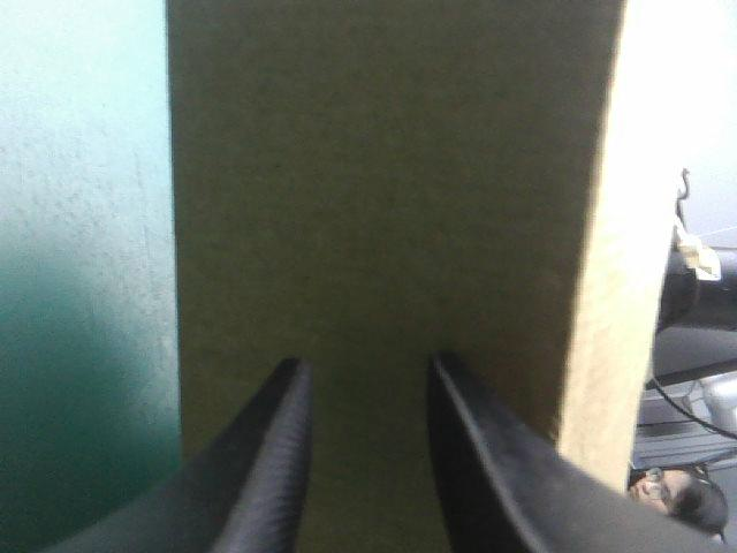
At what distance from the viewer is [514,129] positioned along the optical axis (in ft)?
0.36

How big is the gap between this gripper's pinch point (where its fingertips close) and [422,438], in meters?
0.02

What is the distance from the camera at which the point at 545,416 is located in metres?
0.12

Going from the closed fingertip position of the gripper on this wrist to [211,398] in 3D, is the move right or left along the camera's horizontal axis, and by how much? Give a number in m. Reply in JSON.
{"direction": "left", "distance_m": 0.041}

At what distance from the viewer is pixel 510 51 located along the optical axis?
10.8cm

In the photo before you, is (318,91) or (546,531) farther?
(318,91)

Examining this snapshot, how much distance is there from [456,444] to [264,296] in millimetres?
62

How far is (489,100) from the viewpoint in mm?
111

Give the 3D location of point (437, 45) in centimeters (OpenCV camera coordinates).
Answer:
(1.5, -4.0, 11.4)

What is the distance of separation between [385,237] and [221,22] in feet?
0.21

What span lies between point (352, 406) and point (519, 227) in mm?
56

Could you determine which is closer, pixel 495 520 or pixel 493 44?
pixel 495 520

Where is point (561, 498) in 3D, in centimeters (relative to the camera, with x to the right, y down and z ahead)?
(2.3, 3.0, 6.8)

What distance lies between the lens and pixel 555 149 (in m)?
0.11

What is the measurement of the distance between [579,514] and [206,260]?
0.339 feet

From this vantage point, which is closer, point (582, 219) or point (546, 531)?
point (546, 531)

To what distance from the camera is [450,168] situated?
0.379ft

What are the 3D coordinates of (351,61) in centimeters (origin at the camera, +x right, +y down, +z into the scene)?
(-0.3, -4.0, 12.1)

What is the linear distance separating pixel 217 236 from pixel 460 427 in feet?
0.26

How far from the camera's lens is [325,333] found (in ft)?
0.43

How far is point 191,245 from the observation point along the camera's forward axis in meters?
0.14

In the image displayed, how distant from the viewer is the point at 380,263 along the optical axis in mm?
124

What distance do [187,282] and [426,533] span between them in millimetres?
82

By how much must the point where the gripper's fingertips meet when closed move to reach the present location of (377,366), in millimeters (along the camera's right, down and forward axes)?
(1, -5, 8)
